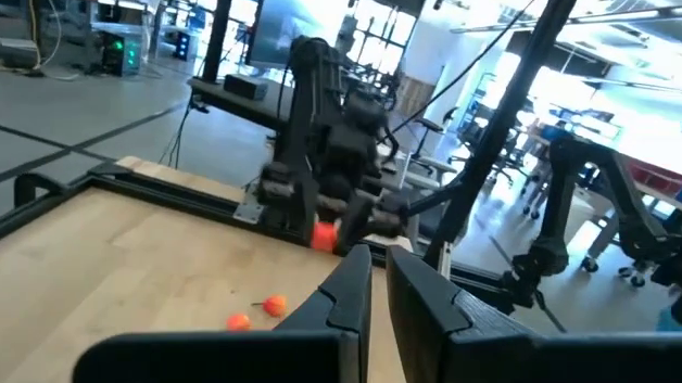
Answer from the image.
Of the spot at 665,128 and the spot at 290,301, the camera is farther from the spot at 665,128.
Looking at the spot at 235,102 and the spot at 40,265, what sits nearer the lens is the spot at 40,265.
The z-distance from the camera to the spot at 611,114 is four hundred sixty-five centimetres.
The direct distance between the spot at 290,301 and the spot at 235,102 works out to seventy-seven centimetres.
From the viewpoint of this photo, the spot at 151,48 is five hundred twenty-seven centimetres away.
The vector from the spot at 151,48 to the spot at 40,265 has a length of five hundred eighty-one centimetres.
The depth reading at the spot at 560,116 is four hundred ninety-four centimetres.
